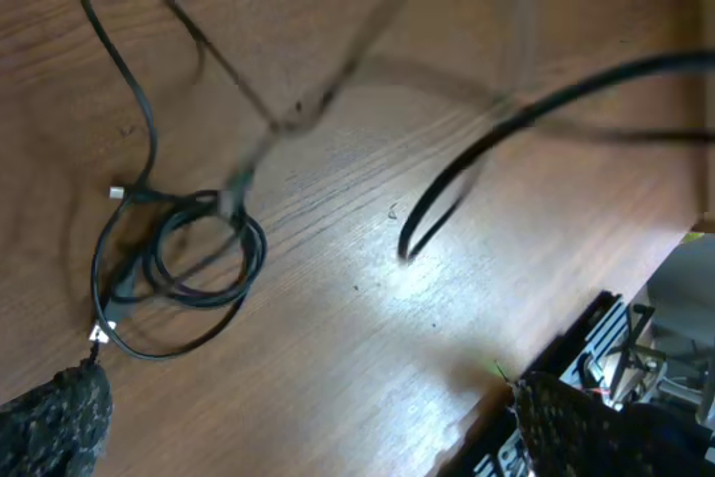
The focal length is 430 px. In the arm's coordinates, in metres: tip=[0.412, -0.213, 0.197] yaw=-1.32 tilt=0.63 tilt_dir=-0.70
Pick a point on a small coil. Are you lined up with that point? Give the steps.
Small coil: at (180, 265)
Where the gripper would land if lowered straight down: (153, 261)
Gap right in the image ≈ 0.017 m
Gap up in the image ≈ -0.004 m
Image right, in the arm's axes = (cos(yaw), sin(yaw)) = (cos(-1.32), sin(-1.32)) = (0.248, -0.969)
Image up, in the arm's axes = (-sin(yaw), cos(yaw)) = (0.969, 0.248)
Move = gap right × image right + gap up × image up = 0.017 × (0.248, -0.969) + (-0.004) × (0.969, 0.248) = (0.000, -0.017) m
Target = tip + move = (0.412, -0.213) + (0.000, -0.017) = (0.412, -0.230) m
Distance to move = √(0.000² + (-0.017)²) = 0.017 m
Lined up (within 0.02 m)? 0.017 < 0.02, so yes
